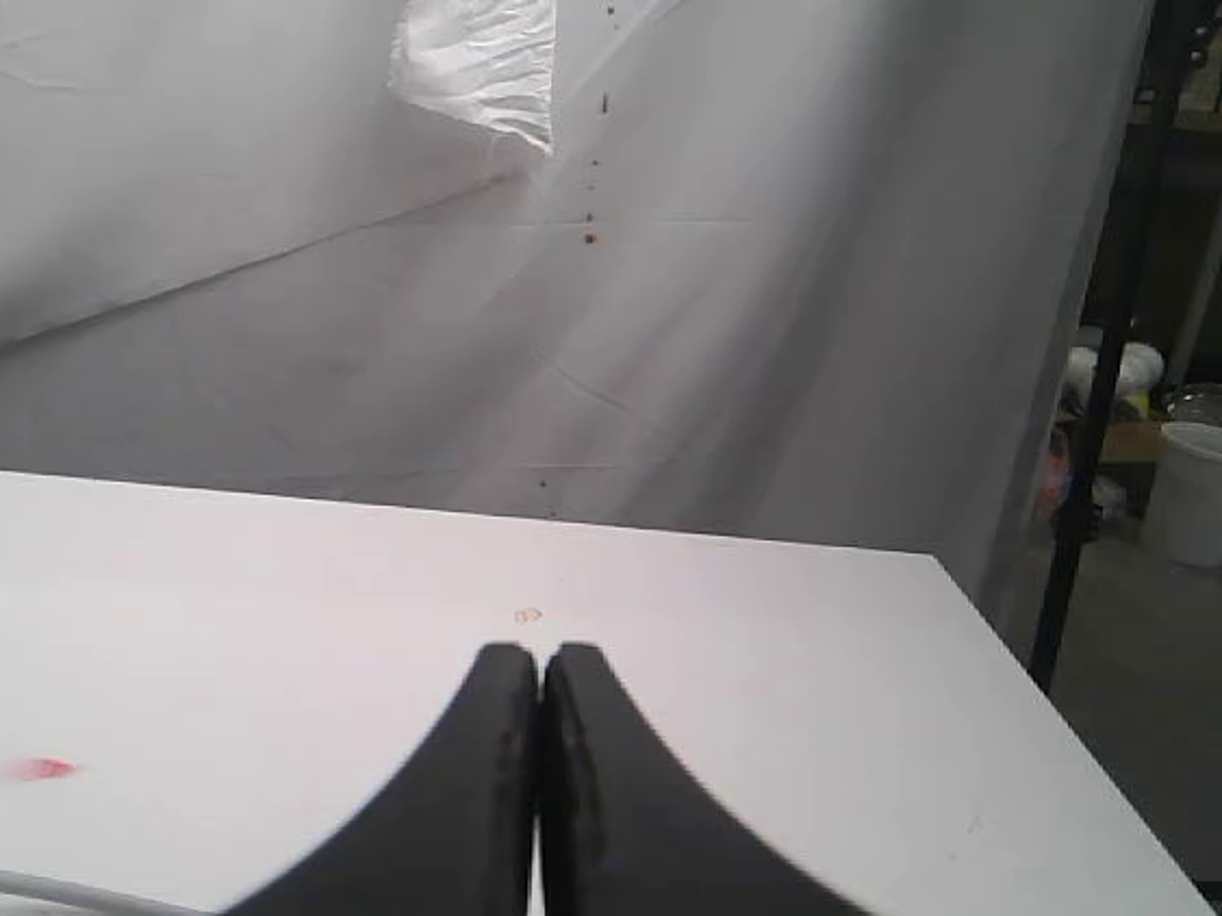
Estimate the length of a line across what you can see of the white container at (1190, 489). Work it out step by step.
Physical size ≈ 32.9 cm
Edge pixels: (1181, 422), (1181, 563)
Size in pixels = 563 − 422 = 141 px
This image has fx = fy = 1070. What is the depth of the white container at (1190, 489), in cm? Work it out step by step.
Depth = focal length × physical size / size in pixels = 1070 × 32.9 / 141 = 249.7 cm
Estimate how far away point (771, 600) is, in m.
0.641
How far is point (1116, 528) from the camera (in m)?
2.638
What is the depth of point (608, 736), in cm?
9.3
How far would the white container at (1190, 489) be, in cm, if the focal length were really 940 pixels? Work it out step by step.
Depth = focal length × physical size / size in pixels = 940 × 32.9 / 141 = 219.3 cm
